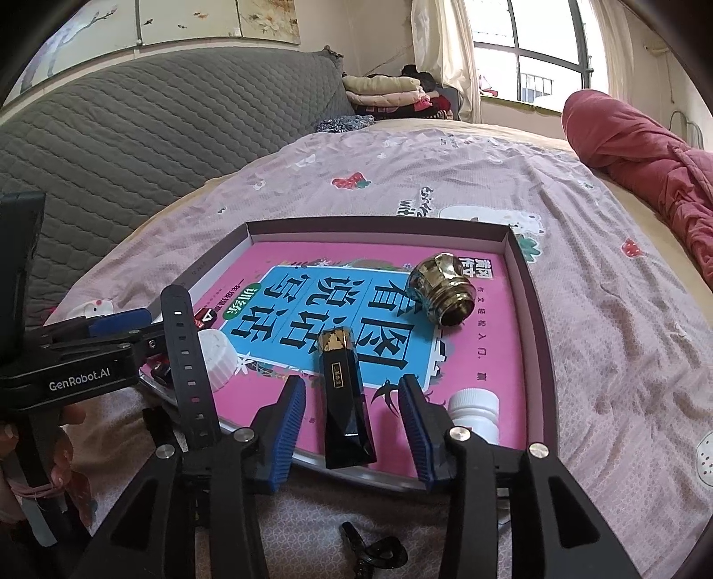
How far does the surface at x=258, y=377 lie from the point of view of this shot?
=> 16.8 centimetres
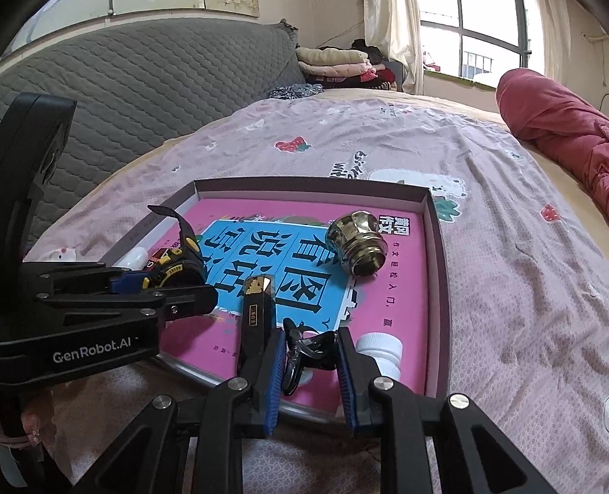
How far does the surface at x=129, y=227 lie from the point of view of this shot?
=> 30.3 centimetres
